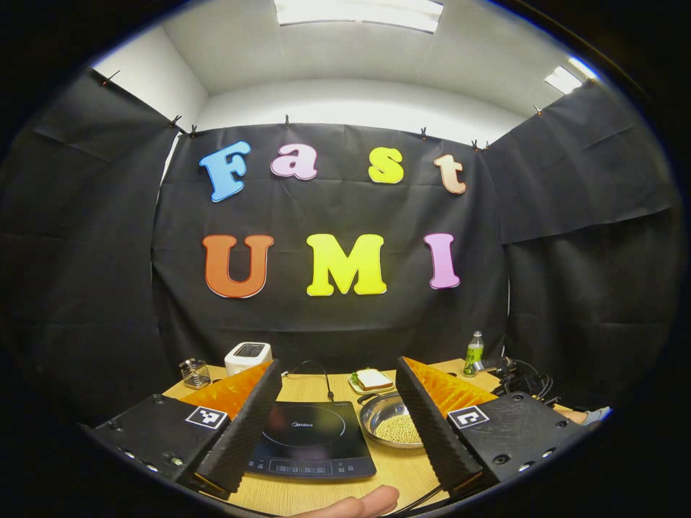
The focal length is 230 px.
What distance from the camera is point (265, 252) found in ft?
2.962

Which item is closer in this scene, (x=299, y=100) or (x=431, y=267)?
(x=431, y=267)

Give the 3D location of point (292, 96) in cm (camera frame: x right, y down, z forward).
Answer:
(-38.7, -136.9, 125.9)

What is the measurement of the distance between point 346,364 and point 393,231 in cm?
68.8

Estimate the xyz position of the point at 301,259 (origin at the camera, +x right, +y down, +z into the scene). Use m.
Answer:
(-0.181, 0.002, 0.926)

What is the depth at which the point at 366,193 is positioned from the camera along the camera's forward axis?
40.11 inches

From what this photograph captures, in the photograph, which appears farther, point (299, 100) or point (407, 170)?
point (299, 100)

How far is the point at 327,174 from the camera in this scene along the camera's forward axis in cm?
101.3

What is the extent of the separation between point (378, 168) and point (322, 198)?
13.13 inches

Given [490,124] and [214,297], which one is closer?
[214,297]

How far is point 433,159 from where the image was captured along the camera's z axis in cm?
109.3

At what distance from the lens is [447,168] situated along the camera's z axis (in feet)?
3.549

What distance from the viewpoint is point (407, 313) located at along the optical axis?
37.13 inches

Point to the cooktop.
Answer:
(310, 439)

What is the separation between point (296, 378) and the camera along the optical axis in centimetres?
73.5

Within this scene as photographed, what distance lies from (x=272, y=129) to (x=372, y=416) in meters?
1.419

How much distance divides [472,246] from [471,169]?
54.4 cm

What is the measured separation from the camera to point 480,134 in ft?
4.084
